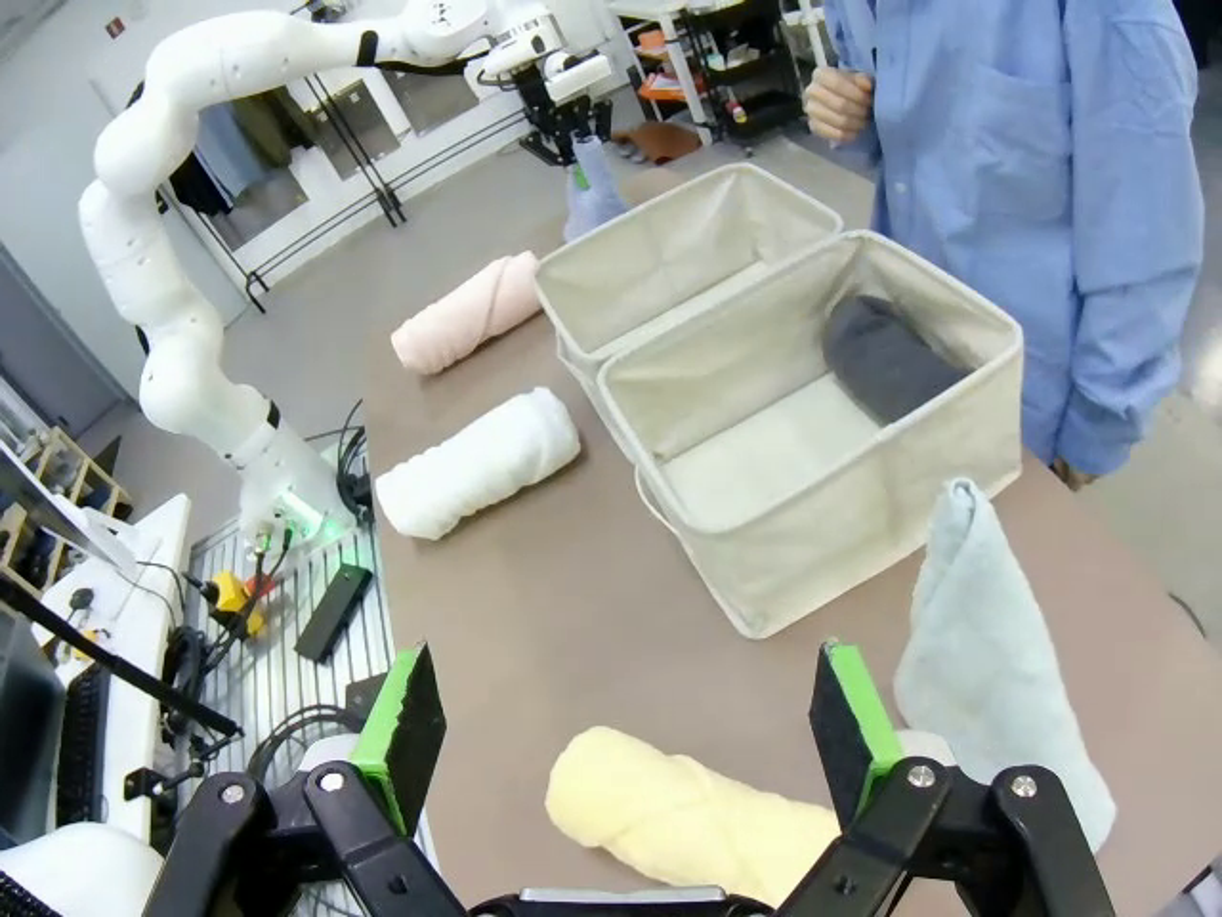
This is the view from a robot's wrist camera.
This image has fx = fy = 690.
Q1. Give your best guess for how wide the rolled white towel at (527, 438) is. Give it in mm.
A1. 80

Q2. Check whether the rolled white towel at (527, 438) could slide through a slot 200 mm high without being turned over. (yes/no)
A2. Yes.

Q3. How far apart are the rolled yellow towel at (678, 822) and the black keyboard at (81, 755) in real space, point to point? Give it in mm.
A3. 1007

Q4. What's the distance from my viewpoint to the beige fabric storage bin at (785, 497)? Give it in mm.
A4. 417

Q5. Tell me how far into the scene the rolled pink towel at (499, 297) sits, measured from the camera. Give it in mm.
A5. 884

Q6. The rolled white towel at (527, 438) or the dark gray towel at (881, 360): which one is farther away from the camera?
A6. rolled white towel

